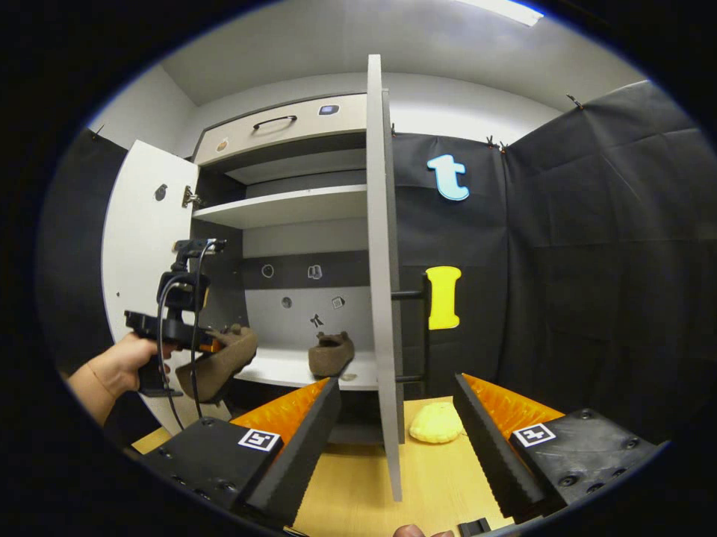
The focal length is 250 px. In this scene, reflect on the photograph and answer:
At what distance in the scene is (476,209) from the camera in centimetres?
104.6

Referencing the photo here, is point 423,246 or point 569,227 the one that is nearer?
point 569,227

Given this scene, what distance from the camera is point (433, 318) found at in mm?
1040

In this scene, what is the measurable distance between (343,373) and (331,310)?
280 millimetres

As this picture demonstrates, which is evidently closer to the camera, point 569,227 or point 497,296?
point 569,227

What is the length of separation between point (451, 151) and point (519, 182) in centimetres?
40.2

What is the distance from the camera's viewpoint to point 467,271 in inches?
41.07

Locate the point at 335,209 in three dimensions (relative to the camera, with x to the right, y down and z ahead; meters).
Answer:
(-0.064, -0.178, 0.627)

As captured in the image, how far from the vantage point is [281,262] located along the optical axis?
2.555 feet

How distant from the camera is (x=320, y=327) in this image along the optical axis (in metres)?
0.764

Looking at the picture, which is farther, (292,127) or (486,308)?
(486,308)

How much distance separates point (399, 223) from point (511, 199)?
0.619 meters

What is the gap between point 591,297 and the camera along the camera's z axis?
0.525 meters

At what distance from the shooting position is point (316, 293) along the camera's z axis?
76.6 centimetres

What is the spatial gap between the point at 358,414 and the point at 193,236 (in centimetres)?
71.4

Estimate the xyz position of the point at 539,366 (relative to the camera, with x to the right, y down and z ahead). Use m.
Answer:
(0.796, 0.506, 0.760)

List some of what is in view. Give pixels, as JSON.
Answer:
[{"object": "wooden floor", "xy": [428, 477]}]

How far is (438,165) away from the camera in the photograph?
1.043 meters
